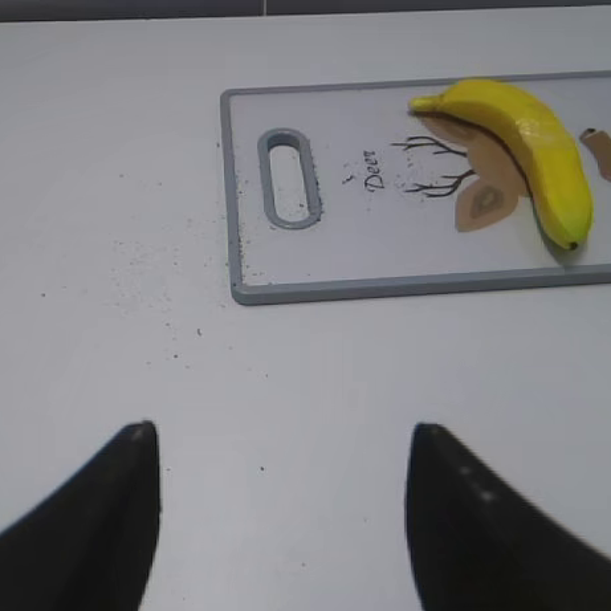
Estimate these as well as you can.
What would it take, sideways and vertically, for the arm to point at the banana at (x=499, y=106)?
6 inches to the right, 1 inch up

If the jaws kept going straight ahead, would they pass within 1.6 inches of the board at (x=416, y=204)?
no

find the forward offset of the banana from the fingertips along the approach axis
16 inches

